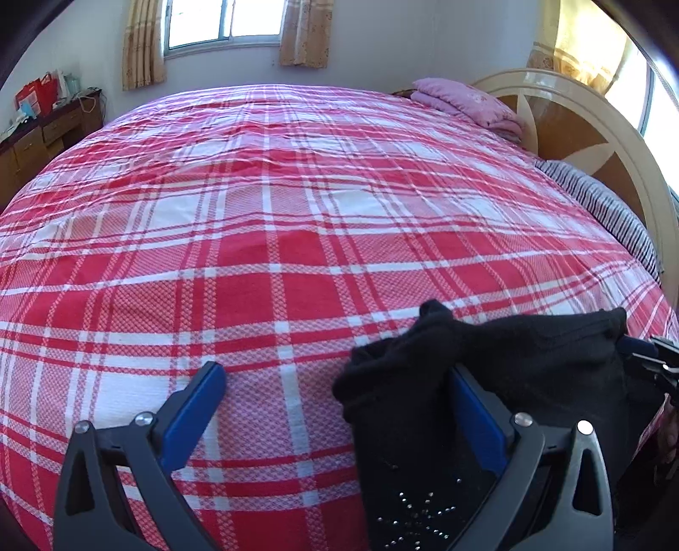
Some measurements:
> Find the distance between the surface at (454, 225) and the surface at (495, 217). Answer in cm. Use a full sentence.
The surface at (454, 225) and the surface at (495, 217) sit about 8.8 cm from each other.
> Distance from camera: which is greater, the surface at (177, 144) or the surface at (189, 395)? Use a full sentence.
Between the surface at (177, 144) and the surface at (189, 395), the more distant from the lens is the surface at (177, 144).
> Is the surface at (473, 149) further back in the scene than the surface at (183, 332)? True or false?
true
